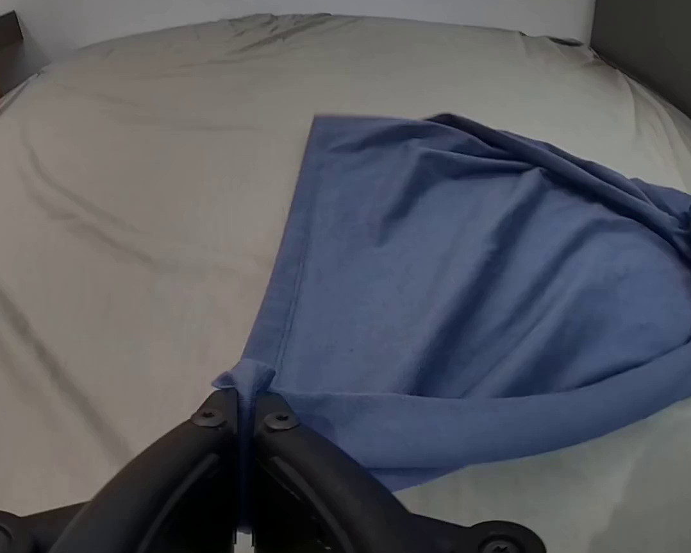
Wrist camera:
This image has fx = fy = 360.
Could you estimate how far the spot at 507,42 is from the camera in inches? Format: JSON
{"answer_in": 35.7}
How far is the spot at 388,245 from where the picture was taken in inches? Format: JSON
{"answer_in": 11.2}
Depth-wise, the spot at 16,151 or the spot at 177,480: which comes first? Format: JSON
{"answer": "spot at 177,480"}
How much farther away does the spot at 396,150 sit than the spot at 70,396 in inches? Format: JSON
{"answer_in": 7.3}
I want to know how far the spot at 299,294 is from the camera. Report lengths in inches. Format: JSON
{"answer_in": 9.8}
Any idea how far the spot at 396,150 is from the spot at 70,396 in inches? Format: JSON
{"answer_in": 14.4}
